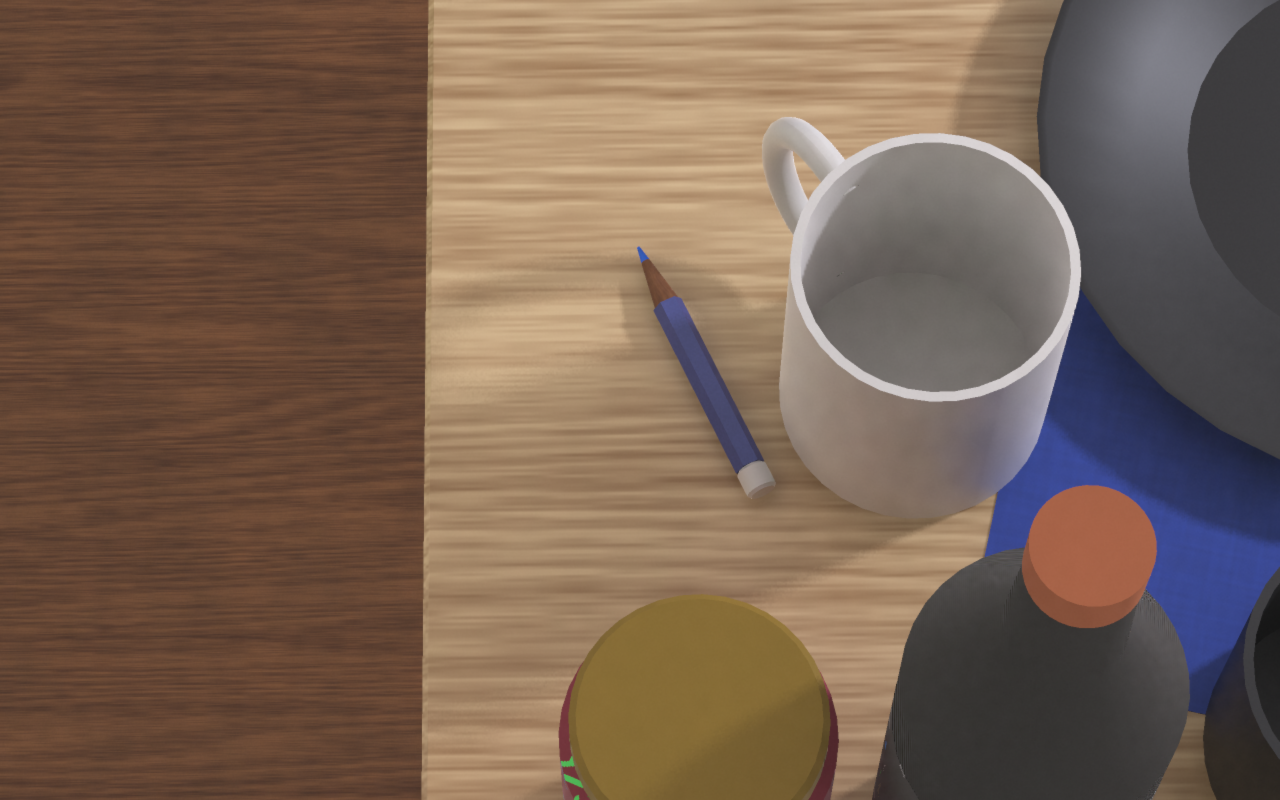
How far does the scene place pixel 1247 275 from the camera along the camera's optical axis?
123.1 cm

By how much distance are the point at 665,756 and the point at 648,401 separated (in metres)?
0.219

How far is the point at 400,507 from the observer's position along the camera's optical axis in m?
2.206

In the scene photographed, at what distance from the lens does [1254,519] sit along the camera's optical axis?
1206mm

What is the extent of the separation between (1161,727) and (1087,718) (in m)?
0.034

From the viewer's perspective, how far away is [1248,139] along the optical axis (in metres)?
1.248

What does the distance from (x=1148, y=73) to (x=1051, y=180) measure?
5.8cm

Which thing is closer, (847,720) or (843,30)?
(847,720)

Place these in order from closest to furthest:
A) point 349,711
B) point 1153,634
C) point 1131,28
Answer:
point 1153,634
point 1131,28
point 349,711

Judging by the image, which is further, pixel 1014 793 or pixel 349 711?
pixel 349 711

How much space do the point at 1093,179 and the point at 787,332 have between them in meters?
0.135

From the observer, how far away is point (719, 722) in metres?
1.028

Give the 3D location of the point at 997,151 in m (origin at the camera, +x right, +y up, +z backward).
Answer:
(0.107, 0.074, -1.135)

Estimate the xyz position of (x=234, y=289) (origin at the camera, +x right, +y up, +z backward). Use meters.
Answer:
(-0.241, 0.066, -2.254)

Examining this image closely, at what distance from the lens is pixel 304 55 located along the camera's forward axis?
230.8 cm

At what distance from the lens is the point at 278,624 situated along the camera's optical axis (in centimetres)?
218.1

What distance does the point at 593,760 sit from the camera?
3.362 ft
